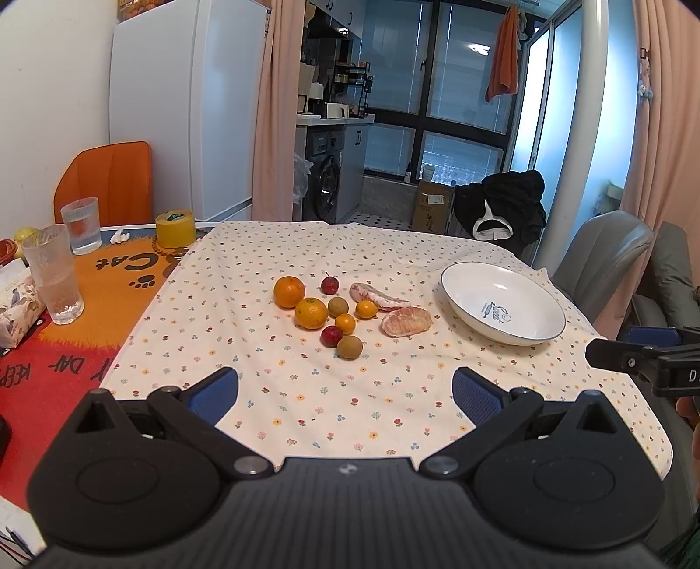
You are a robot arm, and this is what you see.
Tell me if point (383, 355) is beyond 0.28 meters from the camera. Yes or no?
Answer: Yes.
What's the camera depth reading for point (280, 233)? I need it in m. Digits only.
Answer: 0.639
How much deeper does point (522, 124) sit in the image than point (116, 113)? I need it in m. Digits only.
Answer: 1.121
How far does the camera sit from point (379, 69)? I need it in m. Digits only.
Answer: 2.484
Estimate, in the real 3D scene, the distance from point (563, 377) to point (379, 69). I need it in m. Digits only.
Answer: 3.042
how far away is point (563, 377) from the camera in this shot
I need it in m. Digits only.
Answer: 0.352
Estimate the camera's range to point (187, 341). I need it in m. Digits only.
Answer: 0.344
